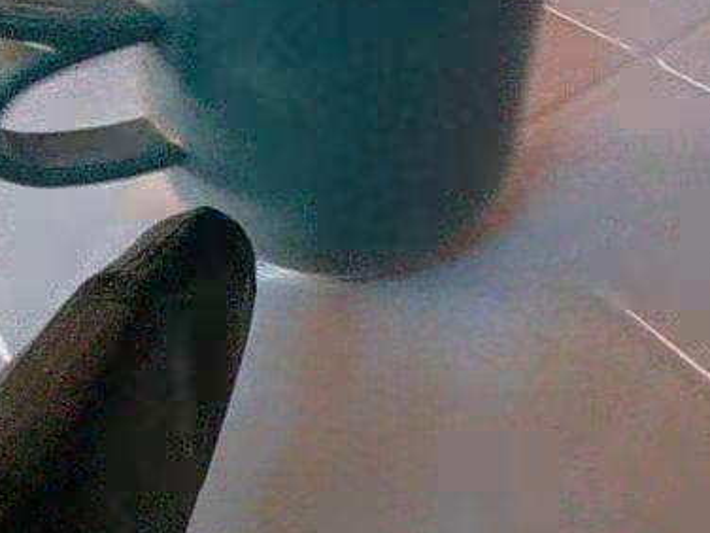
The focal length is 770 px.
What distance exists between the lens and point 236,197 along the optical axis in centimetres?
14.6

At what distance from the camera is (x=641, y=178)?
185mm

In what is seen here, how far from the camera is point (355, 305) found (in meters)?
0.15

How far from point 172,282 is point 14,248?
97mm

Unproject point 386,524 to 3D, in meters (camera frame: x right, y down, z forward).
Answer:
(0.005, 0.036, 0.112)

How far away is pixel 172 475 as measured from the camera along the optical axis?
7.7 cm

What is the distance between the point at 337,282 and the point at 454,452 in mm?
46

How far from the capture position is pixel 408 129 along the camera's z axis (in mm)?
136

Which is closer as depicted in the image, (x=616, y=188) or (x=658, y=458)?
(x=658, y=458)

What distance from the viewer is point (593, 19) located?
0.882 ft

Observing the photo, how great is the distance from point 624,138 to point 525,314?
3.21 inches

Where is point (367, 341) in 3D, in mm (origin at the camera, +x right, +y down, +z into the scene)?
(2, 13, 141)

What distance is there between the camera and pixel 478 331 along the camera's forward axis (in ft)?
0.47

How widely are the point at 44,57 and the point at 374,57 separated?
0.167 ft

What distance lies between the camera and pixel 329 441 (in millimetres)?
123

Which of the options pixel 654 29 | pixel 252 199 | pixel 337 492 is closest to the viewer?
pixel 337 492

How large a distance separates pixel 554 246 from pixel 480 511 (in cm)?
6.7

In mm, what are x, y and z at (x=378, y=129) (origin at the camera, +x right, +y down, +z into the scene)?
(4, -24, 133)

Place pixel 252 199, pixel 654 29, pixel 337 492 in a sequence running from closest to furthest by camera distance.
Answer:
pixel 337 492 < pixel 252 199 < pixel 654 29

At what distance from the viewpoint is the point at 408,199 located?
148 mm

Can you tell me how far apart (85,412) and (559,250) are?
0.382 feet

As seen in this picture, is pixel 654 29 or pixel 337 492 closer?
pixel 337 492

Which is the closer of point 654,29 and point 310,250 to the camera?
point 310,250
